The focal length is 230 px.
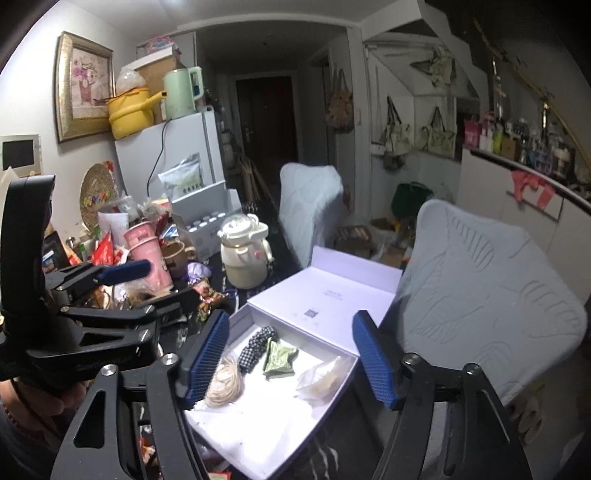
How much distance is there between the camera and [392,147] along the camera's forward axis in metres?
1.638

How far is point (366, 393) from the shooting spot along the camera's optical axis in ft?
0.970

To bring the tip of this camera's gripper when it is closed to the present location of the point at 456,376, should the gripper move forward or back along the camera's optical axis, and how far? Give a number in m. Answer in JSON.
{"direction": "back", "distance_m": 0.075}

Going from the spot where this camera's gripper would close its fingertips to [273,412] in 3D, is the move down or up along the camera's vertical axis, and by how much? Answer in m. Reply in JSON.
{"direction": "down", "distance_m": 0.199}

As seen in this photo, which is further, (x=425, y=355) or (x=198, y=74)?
(x=198, y=74)

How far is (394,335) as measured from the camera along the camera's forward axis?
48.2 cm

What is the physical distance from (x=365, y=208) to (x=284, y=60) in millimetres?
2456

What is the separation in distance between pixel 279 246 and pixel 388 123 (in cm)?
165.9

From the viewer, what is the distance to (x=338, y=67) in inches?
64.78

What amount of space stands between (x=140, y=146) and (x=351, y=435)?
3.933 ft

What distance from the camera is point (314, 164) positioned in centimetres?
335.1

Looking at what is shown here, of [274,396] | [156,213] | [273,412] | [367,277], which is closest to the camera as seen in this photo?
[273,412]

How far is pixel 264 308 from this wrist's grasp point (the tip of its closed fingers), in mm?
270

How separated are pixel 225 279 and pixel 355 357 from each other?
1.266 ft

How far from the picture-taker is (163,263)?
19.76 inches

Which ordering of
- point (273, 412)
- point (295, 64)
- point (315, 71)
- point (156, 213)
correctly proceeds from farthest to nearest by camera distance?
1. point (295, 64)
2. point (315, 71)
3. point (156, 213)
4. point (273, 412)

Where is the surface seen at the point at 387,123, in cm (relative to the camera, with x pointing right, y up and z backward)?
(82.0, 110.3, -159.6)

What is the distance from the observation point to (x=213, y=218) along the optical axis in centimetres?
67.5

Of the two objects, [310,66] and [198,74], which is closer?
[198,74]

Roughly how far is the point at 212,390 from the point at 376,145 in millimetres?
1959

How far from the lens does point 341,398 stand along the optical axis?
0.947 feet

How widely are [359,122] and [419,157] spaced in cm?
73.0

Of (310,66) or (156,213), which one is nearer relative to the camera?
(156,213)

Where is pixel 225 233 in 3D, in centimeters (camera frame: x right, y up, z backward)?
(-13.4, 3.8, -44.8)

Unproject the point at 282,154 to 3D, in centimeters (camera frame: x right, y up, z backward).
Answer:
(-15.4, 166.2, -362.8)

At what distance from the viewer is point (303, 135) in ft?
11.221

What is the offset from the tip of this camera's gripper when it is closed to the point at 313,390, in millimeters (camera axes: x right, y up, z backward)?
(29, -150, -137)
